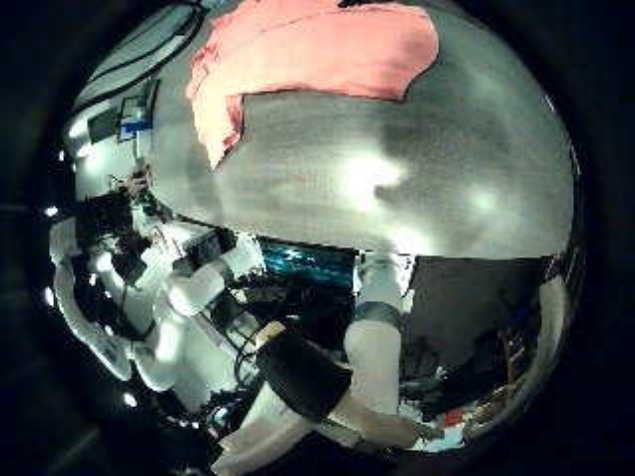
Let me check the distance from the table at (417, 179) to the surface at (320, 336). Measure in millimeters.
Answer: About 411 mm.
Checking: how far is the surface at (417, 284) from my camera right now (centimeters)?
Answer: About 100.6 cm.
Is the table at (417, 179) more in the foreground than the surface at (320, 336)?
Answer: Yes.
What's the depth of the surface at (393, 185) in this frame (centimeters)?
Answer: About 19.5 cm.
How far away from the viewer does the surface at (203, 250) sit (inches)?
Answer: About 53.5 in.
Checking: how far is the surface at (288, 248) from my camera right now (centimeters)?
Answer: About 46.0 cm.
